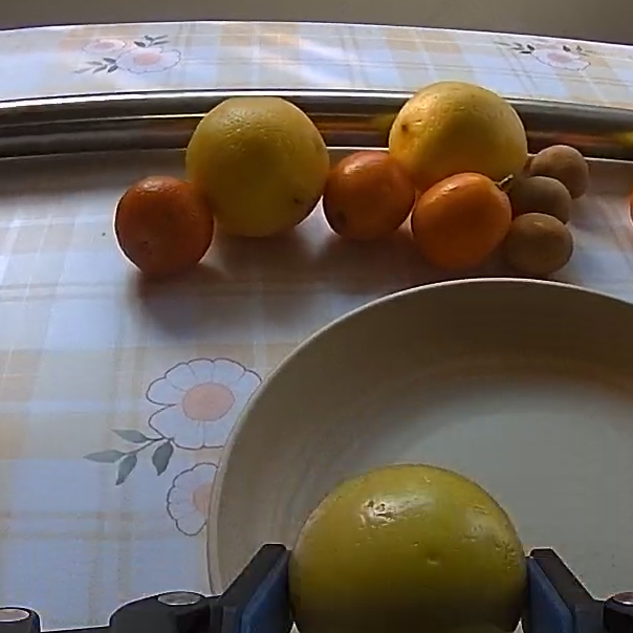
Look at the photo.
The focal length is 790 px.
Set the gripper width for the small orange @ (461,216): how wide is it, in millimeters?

Around 40 mm

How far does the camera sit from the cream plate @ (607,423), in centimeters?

Around 26.4 cm

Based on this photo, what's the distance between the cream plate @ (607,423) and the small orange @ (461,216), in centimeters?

Around 9.7 cm

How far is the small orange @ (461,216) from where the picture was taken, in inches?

Around 11.7 in

